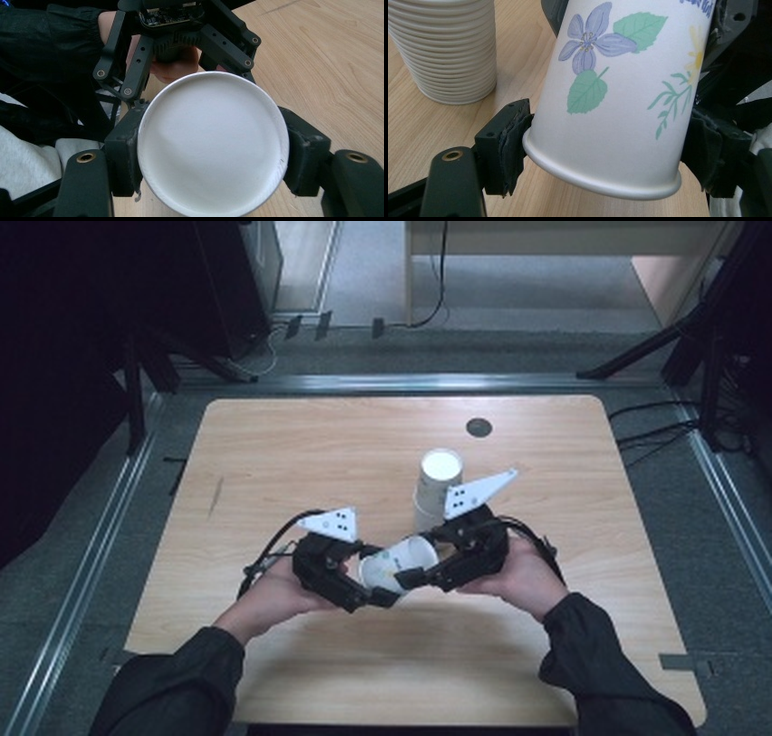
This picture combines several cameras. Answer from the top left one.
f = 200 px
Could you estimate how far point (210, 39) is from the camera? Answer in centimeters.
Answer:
It's about 14.9 centimeters away.
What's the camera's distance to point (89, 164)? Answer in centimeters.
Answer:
It's 6.3 centimeters away.
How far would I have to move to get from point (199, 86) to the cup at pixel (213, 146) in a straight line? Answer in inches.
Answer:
Just about 1.0 inches.
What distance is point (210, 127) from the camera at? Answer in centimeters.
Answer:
Depth: 7.9 centimeters.
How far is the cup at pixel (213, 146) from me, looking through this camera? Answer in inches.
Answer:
That's 3.1 inches.
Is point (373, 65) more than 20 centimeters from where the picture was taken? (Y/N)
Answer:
Y
